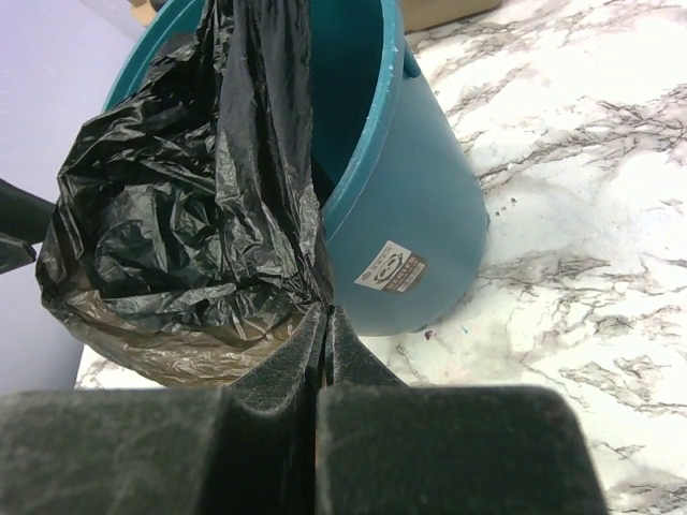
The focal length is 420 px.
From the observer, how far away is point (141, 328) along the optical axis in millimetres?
203

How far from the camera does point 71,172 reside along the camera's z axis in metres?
0.247

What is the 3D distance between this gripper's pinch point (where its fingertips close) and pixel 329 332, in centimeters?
3.1

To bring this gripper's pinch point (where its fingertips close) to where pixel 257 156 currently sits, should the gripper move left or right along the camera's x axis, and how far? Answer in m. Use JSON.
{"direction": "left", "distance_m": 0.029}

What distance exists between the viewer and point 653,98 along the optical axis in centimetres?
36.6

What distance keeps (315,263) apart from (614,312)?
0.306 meters

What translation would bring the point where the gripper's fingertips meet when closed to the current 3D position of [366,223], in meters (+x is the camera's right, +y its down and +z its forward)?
(0.015, -0.037, 0.051)

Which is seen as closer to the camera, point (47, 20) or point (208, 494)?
point (208, 494)

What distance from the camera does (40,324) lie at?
0.741 meters

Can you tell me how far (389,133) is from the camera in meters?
0.185

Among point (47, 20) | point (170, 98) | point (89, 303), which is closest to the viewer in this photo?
point (89, 303)

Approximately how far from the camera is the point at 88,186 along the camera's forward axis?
24.8cm

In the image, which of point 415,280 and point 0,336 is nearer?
point 415,280

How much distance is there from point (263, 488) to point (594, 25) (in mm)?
509

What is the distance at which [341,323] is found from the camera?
0.407 ft

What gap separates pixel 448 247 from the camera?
0.293 m

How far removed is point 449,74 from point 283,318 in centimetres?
42.0

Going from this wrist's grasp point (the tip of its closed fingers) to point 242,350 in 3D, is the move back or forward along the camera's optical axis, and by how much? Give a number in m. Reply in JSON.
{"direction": "forward", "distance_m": 0.033}

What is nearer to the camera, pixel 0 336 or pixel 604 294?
pixel 604 294

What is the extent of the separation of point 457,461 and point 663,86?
1.508ft

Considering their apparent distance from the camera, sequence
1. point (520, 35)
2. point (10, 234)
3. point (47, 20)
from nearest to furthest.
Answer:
1. point (10, 234)
2. point (520, 35)
3. point (47, 20)

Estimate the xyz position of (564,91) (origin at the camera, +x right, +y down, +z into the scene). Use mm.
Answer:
(213, -166, 408)

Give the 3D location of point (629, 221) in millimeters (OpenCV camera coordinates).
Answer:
(239, -33, 352)

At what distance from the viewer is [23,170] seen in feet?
2.384

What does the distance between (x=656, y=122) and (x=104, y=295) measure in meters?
0.443

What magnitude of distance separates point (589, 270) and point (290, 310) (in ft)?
0.990

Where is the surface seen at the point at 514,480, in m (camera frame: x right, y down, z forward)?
(0.012, 0.016, 0.029)
